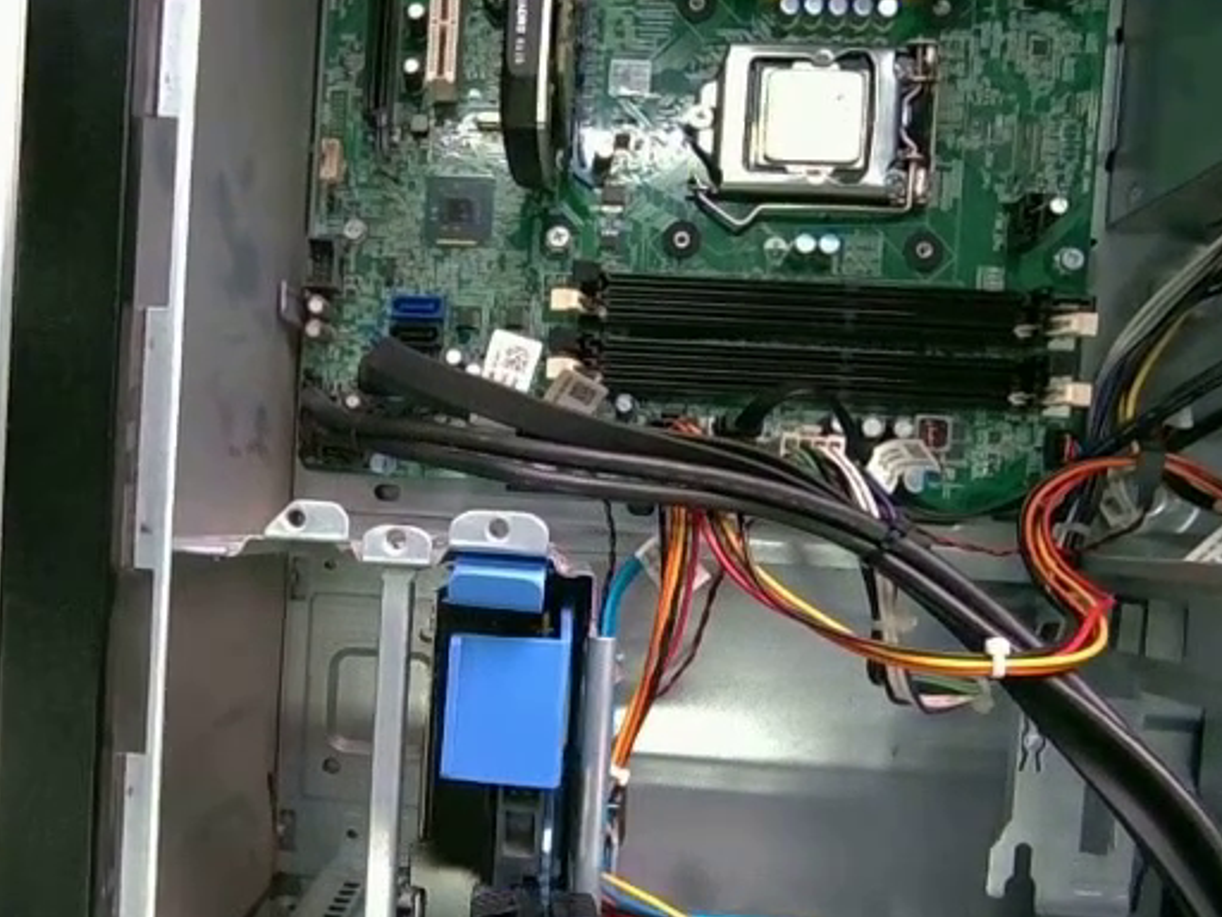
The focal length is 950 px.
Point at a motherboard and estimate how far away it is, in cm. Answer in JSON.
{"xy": [633, 194], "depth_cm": 29.8}
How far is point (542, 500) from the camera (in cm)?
30.9
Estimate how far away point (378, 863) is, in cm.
17.1
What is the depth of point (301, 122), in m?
0.296
